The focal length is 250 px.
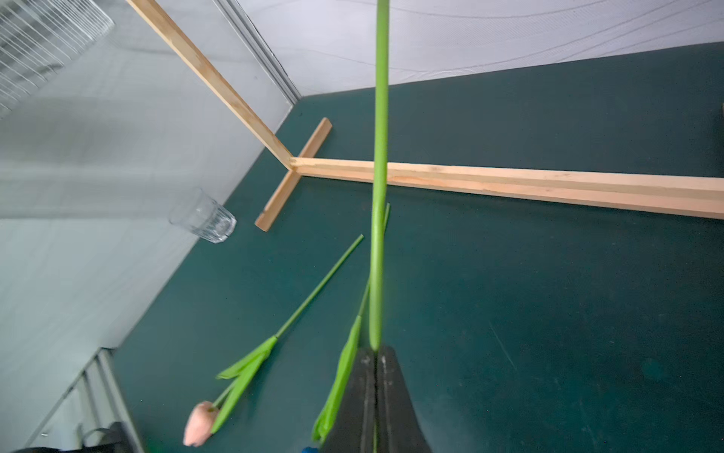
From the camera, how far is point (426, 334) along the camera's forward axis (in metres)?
0.277

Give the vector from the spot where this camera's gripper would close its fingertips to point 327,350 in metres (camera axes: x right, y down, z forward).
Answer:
(-0.051, 0.098, 0.219)

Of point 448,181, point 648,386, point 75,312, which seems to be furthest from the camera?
point 75,312

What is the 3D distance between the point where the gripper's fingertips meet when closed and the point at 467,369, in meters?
0.196

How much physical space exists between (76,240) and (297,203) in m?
0.425

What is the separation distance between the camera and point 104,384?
0.458 metres

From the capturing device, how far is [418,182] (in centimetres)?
37.9

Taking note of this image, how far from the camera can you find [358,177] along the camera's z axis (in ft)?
1.450

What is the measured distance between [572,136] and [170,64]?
75.2 cm

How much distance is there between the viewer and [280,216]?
49.9 centimetres

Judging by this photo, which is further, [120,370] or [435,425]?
[120,370]

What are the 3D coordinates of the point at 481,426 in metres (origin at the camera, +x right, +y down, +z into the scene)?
(0.098, 0.166, 0.220)

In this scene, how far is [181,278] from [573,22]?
809 millimetres

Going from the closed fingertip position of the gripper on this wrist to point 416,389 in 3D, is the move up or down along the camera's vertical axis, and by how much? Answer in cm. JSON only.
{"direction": "down", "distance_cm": 10.6}

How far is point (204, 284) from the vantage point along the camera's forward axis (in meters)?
0.487

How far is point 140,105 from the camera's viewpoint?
1.692 ft

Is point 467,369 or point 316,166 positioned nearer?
point 467,369

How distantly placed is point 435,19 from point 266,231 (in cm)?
49.0

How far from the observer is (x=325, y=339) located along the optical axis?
1.054 feet

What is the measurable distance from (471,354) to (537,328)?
6.5 centimetres

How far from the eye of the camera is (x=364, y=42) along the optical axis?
0.569 metres

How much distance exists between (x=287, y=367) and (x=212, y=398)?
0.123 meters

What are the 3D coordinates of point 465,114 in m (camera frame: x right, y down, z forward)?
(0.167, -0.172, 0.437)

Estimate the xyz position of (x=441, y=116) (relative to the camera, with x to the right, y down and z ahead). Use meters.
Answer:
(0.132, -0.177, 0.460)

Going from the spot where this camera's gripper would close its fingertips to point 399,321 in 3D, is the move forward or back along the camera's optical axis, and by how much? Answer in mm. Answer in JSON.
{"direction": "forward", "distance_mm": 201}

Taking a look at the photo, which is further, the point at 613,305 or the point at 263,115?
the point at 263,115

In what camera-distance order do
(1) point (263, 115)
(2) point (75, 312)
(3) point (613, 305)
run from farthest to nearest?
(1) point (263, 115) > (2) point (75, 312) > (3) point (613, 305)
